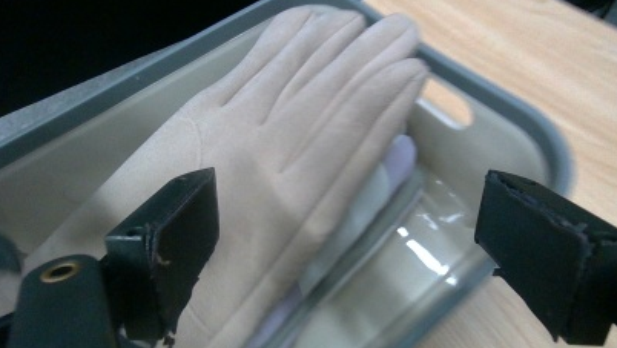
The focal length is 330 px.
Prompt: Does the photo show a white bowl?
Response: No.

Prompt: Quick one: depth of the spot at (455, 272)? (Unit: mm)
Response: 197 millimetres.

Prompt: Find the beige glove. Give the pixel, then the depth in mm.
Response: (296, 134), 132 millimetres

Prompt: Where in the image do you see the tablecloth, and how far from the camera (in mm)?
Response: Not in this picture.

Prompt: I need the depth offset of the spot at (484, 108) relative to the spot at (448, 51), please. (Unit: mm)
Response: -129 millimetres.

